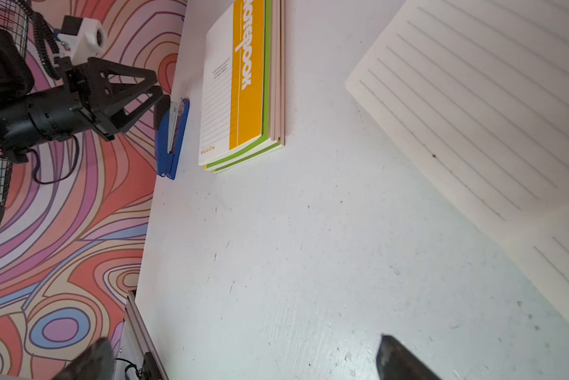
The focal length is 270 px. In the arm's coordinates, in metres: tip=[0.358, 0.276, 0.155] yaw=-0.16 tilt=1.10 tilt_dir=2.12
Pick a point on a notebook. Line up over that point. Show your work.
Notebook: pixel (500, 77)
Spot straight below the gripper: (421, 321)
Offset right in the image ≈ 0.067 m
Offset up in the image ≈ 0.132 m
Image right, in the arm's axes = (cos(yaw), sin(yaw)) = (cos(-0.16), sin(-0.16)) = (0.987, -0.159)
Image up, in the arm's axes = (-sin(yaw), cos(yaw)) = (0.159, 0.987)
Move = offset right · image right + offset up · image up = 0.067 · (0.987, -0.159) + 0.132 · (0.159, 0.987) = (0.087, 0.120) m
New position = tip + move = (0.358, 0.276) + (0.087, 0.120) = (0.445, 0.396) m
Distance to move = √(0.087² + 0.120²) = 0.148 m
Lined up already (within 0.02 m)? 0.148 ≥ 0.02, so no
